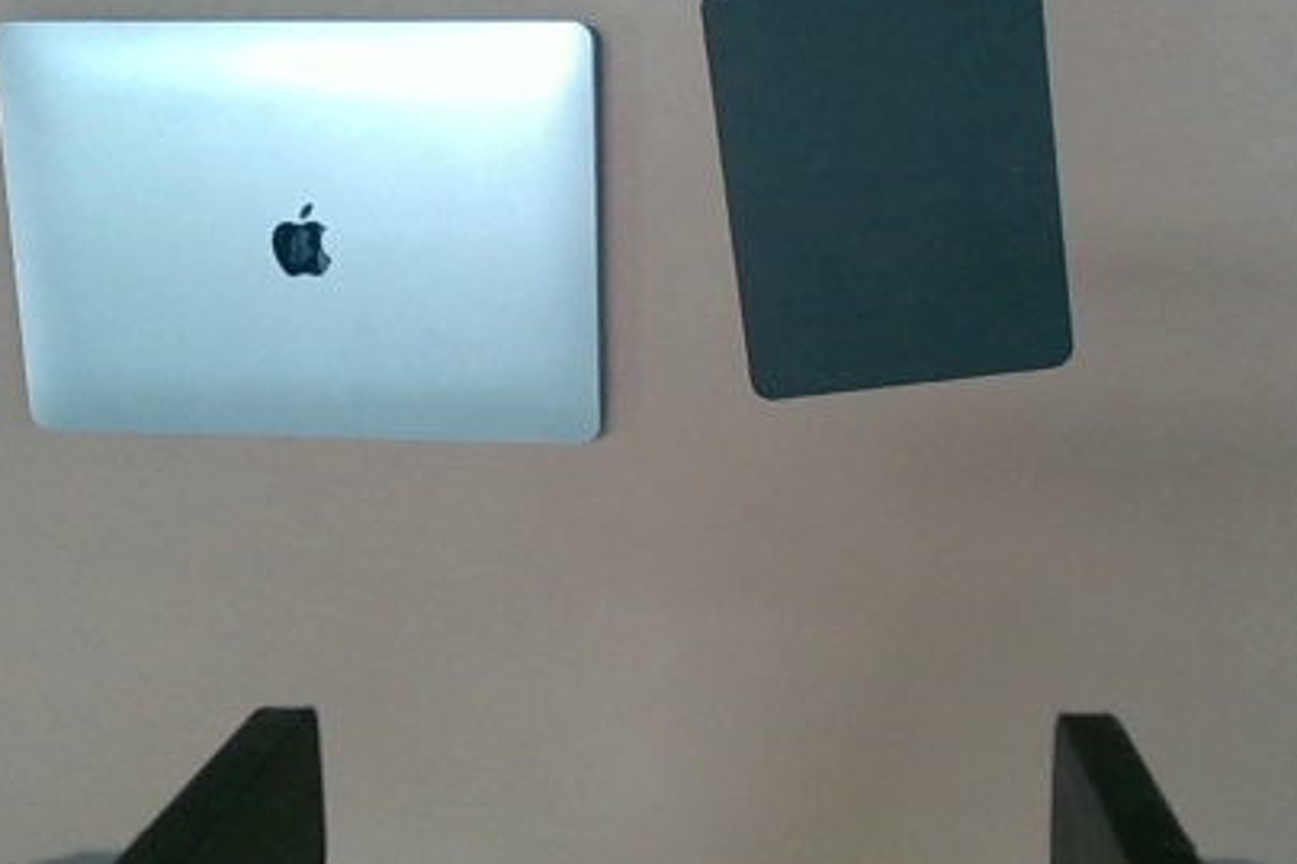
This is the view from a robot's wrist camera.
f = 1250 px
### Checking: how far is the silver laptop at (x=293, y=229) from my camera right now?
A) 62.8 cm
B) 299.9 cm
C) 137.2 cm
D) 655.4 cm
A) 62.8 cm

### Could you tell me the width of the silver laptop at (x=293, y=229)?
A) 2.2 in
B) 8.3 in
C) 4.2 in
B) 8.3 in

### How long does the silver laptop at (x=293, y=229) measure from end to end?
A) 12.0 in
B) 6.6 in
A) 12.0 in

